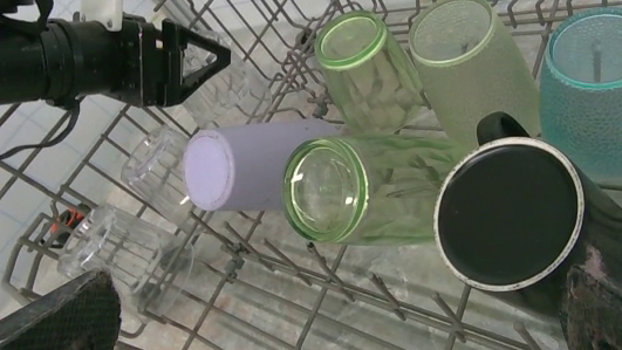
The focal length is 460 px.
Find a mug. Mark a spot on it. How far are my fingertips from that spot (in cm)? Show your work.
Where the fingertips would meet: pixel (338, 293), depth ≈ 9.5 cm
Mug: pixel (520, 218), depth ≈ 22.0 cm
Forward = object depth - fingertip depth = 22.0 - 9.5 = 12.5 cm
Right of the fingertips ≈ 9.1 cm
Down from the fingertips ≈ 1.0 cm
Total distance = sqrt(forward^2 + right^2 + down^2) = sqrt(12.5^2 + 9.1^2 + 1.0^2) = 15.5 cm
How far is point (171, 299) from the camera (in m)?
0.459
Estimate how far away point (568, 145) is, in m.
0.275
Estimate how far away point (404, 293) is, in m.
0.362
